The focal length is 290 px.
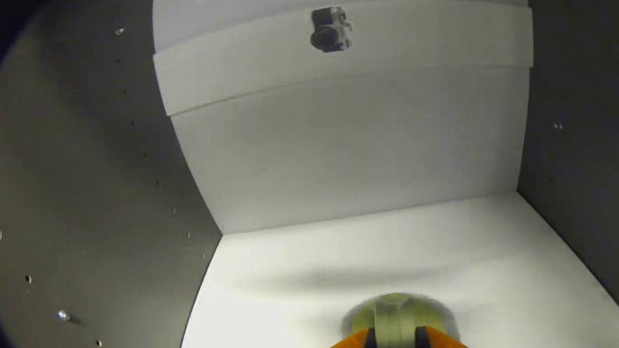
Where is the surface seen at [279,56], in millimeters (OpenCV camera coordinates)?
(-33, -119, 242)

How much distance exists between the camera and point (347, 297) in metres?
0.22

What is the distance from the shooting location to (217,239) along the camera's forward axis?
1.096ft

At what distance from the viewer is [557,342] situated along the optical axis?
0.11 metres

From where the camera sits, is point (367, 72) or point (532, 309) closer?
point (532, 309)

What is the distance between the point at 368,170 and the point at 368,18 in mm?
169

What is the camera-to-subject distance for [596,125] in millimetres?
131

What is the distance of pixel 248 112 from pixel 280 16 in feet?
0.35

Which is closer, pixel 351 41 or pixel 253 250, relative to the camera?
pixel 351 41

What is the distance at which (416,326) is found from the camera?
12.4 centimetres

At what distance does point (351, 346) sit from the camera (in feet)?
0.36

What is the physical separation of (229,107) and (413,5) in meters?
0.20

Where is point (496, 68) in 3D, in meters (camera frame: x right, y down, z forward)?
(0.169, -0.123, 0.217)

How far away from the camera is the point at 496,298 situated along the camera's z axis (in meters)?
0.17

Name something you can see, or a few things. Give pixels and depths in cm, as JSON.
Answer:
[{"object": "cabinet", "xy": [351, 142], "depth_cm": 27.5}]

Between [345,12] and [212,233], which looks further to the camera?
[212,233]

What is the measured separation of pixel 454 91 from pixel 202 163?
0.879 feet

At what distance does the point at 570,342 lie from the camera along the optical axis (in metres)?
0.10
